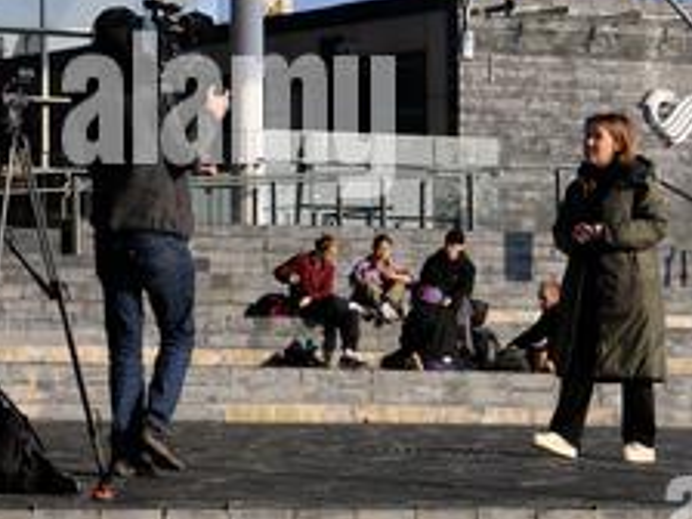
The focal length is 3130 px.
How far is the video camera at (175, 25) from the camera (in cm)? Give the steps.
Edges: (148, 0), (168, 59)
Physical size ≈ 26.4 cm
Size in the image = √((168 − 148)² + (59 − 0)²) = 62 px
Distance from the camera = focal length × physical size / size in the image = 3130 × 26.4 / 62 = 1332.8 cm
